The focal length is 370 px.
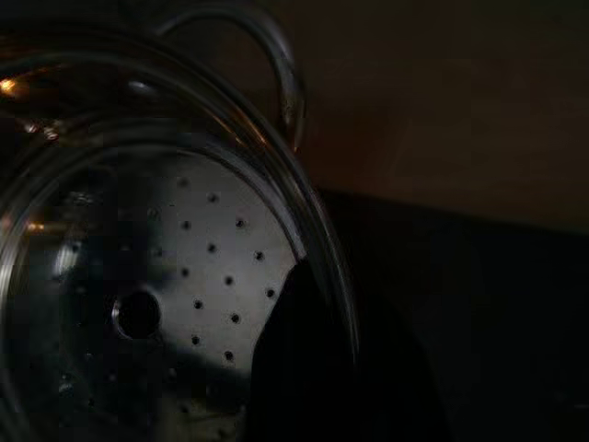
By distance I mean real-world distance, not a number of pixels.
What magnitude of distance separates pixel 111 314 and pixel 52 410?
5.3 centimetres

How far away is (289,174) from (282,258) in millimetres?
74

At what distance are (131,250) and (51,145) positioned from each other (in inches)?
2.33

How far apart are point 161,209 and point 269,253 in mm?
56

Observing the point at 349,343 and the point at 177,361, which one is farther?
the point at 177,361

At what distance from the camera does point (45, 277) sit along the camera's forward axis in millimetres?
179

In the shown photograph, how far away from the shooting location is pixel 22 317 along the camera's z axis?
0.579ft

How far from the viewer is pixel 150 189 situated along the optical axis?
0.555 feet

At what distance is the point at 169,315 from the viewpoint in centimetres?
17.1

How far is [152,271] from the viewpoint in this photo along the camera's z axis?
0.17 metres

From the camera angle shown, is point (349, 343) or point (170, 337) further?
point (170, 337)

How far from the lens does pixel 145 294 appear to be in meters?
0.17

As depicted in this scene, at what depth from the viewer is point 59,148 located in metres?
0.17

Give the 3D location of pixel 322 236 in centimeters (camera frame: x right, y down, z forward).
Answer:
(0.6, 0.4, 7.7)

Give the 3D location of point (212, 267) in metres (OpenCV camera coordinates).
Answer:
(-0.036, 0.023, 0.163)

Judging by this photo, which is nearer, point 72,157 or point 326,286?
point 326,286

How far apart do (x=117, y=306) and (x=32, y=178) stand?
0.07 metres

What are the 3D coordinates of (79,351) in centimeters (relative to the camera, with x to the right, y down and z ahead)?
(-10.4, 6.7, 18.0)

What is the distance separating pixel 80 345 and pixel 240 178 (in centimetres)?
11.6

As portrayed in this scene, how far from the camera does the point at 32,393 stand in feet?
0.57

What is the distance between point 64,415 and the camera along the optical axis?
176 mm
